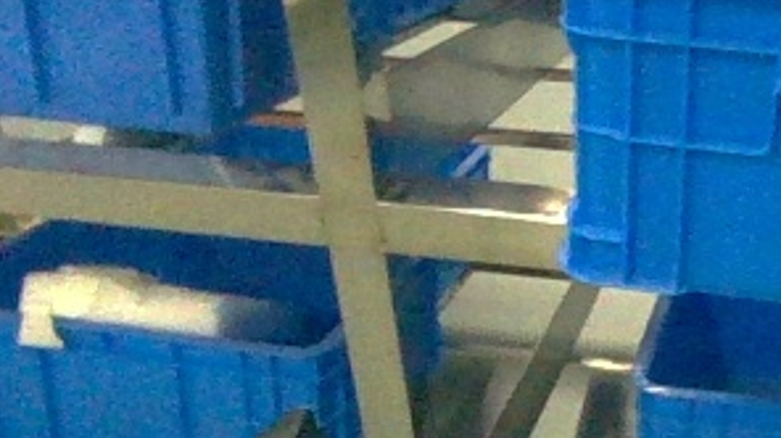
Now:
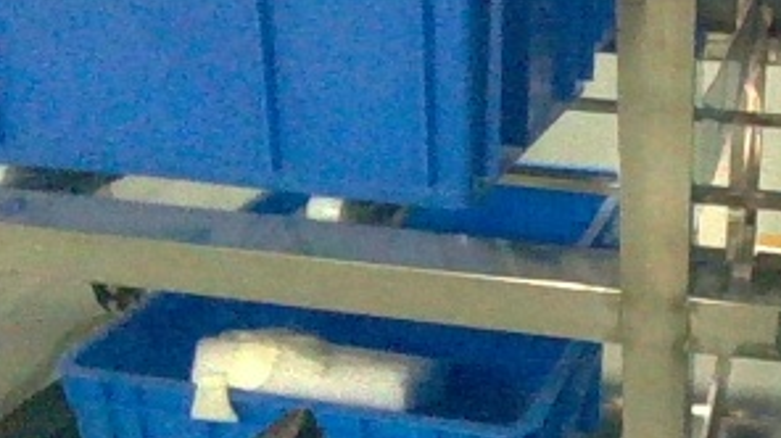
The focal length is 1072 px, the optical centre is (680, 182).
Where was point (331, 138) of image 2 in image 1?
[87, 71]
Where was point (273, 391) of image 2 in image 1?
[94, 319]
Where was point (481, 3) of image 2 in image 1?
out of view
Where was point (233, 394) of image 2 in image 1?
[58, 322]
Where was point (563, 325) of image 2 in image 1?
[283, 229]
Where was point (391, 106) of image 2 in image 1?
[138, 42]
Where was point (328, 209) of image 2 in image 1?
[93, 136]
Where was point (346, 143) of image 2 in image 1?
[101, 75]
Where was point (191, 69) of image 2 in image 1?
out of view
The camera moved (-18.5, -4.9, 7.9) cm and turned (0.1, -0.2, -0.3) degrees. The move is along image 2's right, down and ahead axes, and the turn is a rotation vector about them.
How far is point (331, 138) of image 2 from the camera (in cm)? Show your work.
Match in image 1: (87, 71)
Lens distortion: small
Corrected for the turn = (87, 71) rotated by (-0.1, 0.2, 0.3) degrees = (93, 70)
Shift in x = 93 − 331 = -238 px
Pixels from centre = 93 − 680 = -587 px
Depth = (focal length × move right − pixels from centre × move ahead) ÷ shift = (1072 × (-18.5) − (-587) × 7.9) ÷ (-238) = (-19832 − (-4637.3)) ÷ (-238) = -15194.7 ÷ (-238) = 63.8 cm
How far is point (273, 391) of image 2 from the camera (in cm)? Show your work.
Match in image 1: (94, 319)
Lens distortion: small
Corrected for the turn = (94, 319) rotated by (-0.1, 0.2, 0.3) degrees = (98, 318)
Shift in x = 98 − 273 = -175 px
Pixels from centre = 98 − 680 = -582 px
Depth = (focal length × move right − pixels from centre × move ahead) ÷ shift = (1072 × (-18.5) − (-582) × 7.9) ÷ (-175) = (-19832 − (-4597.8)) ÷ (-175) = -15234.2 ÷ (-175) = 87.1 cm
